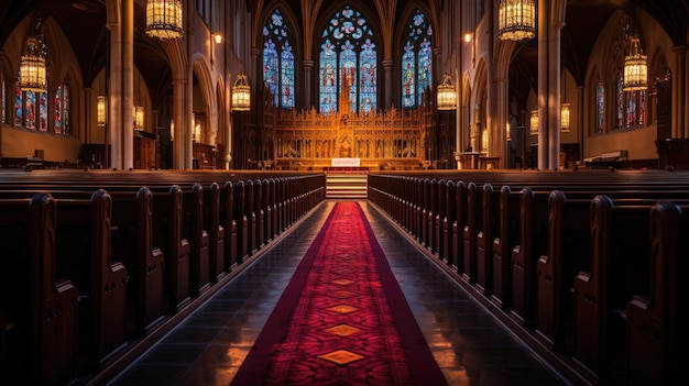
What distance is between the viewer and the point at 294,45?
3634cm

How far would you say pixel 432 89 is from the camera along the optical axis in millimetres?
32375

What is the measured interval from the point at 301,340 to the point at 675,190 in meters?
2.46

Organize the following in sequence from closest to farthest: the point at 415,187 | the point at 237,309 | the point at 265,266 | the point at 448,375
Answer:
the point at 448,375 < the point at 237,309 < the point at 265,266 < the point at 415,187

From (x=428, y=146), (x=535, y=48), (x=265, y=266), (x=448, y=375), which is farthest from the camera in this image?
(x=428, y=146)

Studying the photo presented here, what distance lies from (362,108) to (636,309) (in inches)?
1310

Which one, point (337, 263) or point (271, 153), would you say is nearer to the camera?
point (337, 263)

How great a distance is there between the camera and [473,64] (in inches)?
925

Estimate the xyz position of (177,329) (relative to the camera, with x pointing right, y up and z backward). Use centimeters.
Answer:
(-103, -84, -373)

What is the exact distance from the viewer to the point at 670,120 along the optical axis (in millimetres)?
18500

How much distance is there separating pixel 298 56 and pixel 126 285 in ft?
112

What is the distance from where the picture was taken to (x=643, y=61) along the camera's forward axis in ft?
47.9

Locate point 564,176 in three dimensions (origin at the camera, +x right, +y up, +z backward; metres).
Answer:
(2.60, 0.20, -7.15)

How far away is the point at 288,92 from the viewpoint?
36.5 m

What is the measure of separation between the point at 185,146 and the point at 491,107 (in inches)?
413

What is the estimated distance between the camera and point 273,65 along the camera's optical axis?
35.8m

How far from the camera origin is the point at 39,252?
88.0 inches

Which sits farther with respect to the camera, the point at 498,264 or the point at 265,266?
the point at 265,266

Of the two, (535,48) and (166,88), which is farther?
(166,88)

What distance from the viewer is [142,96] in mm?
31281

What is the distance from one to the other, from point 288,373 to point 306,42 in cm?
3384

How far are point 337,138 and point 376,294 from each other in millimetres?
26533

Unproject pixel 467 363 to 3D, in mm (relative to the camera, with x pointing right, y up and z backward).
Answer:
(623, -867, -3072)
